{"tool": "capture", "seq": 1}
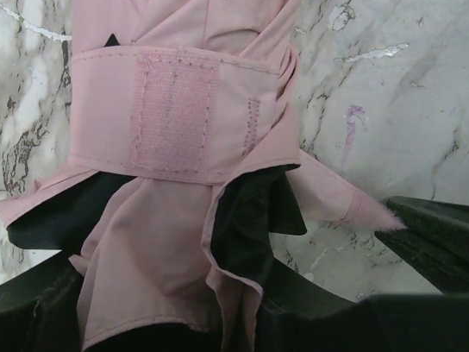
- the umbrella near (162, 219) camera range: 8.4cm
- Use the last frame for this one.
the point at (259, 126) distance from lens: 9.1cm
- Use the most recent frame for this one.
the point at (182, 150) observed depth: 8.6cm
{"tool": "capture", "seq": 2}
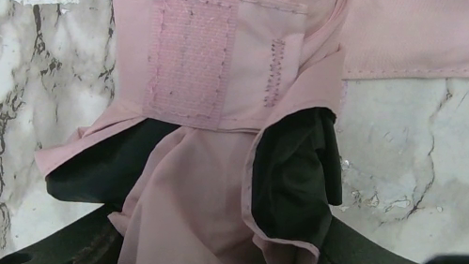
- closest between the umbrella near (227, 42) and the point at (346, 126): The umbrella near (227, 42)
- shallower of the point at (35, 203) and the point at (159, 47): The point at (159, 47)
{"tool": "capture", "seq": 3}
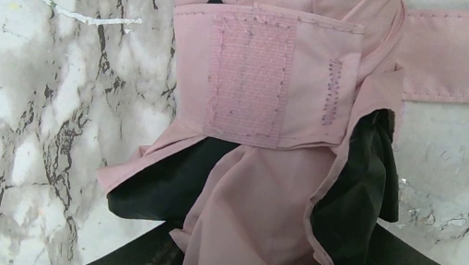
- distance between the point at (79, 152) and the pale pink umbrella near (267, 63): 10.9cm
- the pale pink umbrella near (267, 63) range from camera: 8.6cm
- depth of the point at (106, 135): 16.4cm
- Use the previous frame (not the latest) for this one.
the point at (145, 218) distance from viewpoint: 8.2cm
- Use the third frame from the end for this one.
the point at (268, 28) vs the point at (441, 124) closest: The point at (268, 28)
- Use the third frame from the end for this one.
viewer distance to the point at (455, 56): 13.5cm
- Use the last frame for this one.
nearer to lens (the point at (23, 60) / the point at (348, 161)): The point at (348, 161)
